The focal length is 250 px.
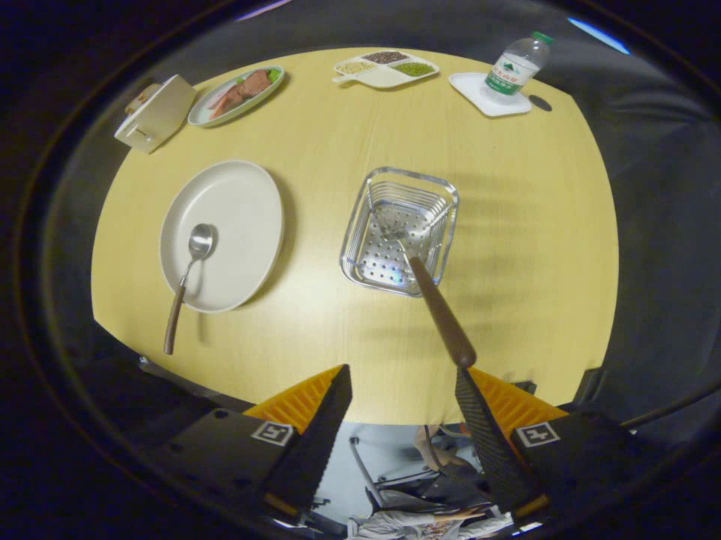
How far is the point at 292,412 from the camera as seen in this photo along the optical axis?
3.42 inches

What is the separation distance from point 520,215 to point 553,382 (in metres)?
0.298

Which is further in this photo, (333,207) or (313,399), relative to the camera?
(333,207)

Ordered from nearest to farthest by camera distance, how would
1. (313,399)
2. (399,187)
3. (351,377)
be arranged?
(313,399) < (399,187) < (351,377)

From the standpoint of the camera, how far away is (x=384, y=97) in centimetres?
30.9

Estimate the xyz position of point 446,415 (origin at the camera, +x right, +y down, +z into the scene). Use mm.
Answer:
(105, 228, 264)

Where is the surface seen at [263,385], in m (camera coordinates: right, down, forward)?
(-0.140, 0.172, 0.282)

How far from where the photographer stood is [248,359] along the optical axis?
28.6 centimetres

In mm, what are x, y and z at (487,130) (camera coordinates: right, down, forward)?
(182, -259, 288)

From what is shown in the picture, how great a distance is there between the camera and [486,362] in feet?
0.858

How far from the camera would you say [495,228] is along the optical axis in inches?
10.80

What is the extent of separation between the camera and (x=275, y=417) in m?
0.082

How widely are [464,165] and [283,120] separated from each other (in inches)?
11.79

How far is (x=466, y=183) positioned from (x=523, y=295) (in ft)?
0.609

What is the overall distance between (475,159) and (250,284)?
0.350m

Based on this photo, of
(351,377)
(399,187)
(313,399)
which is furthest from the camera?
(351,377)

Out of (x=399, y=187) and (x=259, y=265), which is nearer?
(x=399, y=187)

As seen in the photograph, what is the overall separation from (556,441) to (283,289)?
298 mm

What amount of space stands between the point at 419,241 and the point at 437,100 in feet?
0.967

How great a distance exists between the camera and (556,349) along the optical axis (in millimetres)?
254

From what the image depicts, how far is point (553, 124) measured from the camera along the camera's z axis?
28.1cm

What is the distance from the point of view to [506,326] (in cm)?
26.4
